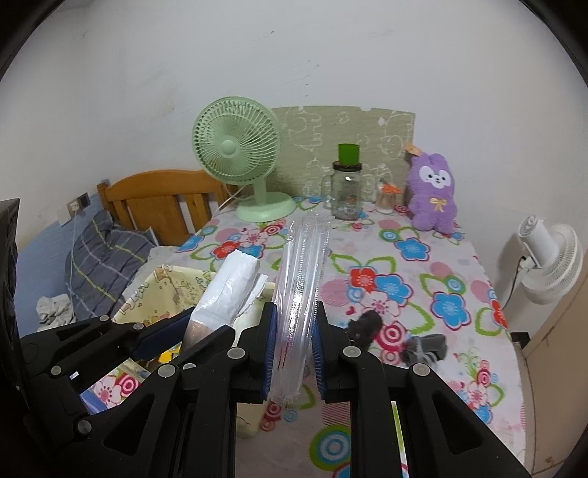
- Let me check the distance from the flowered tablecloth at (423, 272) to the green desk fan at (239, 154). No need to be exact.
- I get 45 centimeters.
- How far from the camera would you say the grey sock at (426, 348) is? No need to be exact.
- 22 centimeters, roughly.
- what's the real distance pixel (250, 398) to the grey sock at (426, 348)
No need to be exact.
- Estimated: 24 centimeters.
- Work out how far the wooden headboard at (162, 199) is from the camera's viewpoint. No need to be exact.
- Roughly 84 centimeters from the viewpoint.
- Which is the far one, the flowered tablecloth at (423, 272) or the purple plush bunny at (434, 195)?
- That's the purple plush bunny.
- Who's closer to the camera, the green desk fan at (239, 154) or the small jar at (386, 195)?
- Looks like the green desk fan.
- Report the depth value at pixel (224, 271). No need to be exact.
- 16 centimeters from the camera.
